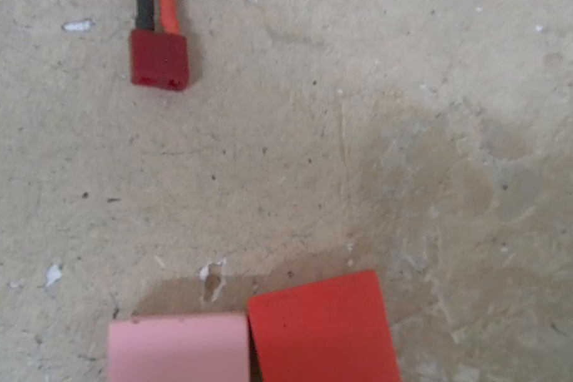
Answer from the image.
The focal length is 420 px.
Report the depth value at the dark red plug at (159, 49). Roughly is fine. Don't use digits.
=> ten centimetres
